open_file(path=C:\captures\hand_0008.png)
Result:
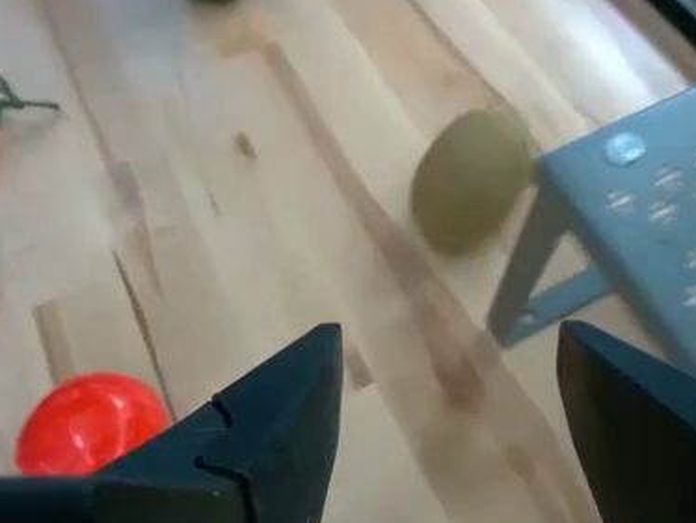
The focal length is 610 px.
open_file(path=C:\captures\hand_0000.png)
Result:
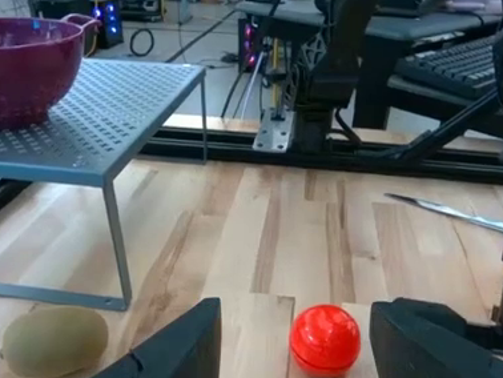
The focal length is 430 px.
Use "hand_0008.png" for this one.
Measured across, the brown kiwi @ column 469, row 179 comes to 0.049 m.
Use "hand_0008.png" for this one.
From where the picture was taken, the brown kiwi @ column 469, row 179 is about 0.280 m away.
